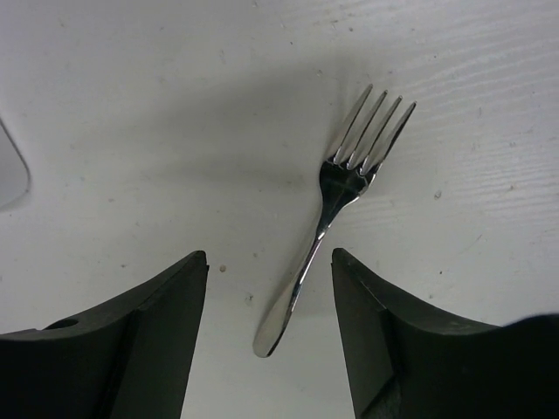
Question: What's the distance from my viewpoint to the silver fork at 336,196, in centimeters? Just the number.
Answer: 18

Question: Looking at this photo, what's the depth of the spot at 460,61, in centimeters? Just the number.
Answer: 14

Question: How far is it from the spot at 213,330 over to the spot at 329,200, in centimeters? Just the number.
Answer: 13

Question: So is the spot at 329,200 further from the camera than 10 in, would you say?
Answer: No.

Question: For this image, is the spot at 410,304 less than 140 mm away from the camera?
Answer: Yes.

